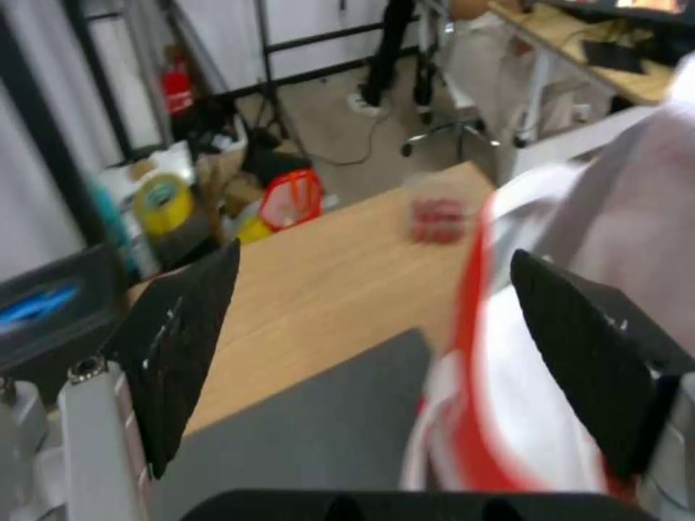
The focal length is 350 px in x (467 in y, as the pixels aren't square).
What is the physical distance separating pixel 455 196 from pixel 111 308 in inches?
23.02

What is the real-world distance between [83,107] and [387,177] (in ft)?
4.759

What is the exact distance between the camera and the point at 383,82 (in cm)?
244.7

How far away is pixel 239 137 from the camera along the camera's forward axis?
1939 millimetres

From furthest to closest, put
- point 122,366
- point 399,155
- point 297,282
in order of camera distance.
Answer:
point 399,155
point 297,282
point 122,366

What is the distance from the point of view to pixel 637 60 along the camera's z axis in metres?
1.044

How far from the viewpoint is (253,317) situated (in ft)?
1.871

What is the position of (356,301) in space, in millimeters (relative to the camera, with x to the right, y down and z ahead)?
(17, 49, 588)

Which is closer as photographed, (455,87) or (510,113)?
(510,113)

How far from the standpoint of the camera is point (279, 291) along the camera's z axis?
1.972 ft

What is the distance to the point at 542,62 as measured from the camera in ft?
4.089

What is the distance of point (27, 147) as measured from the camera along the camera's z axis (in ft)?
2.178

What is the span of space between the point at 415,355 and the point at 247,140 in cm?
168.3

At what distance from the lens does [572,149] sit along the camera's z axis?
157.6 cm

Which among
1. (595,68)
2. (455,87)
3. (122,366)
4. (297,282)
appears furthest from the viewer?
(455,87)

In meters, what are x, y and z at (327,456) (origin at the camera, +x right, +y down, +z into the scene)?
(-0.024, 0.185, 0.447)

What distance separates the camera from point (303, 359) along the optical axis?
1.728 ft

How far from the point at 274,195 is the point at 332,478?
1183 mm

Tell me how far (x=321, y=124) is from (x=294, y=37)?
0.700 m

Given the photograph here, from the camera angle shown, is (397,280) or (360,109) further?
(360,109)

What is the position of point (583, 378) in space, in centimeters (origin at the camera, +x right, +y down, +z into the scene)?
(6.5, 2.4, 9.5)

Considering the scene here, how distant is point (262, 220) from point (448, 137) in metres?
1.453

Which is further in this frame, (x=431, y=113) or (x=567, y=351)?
(x=431, y=113)
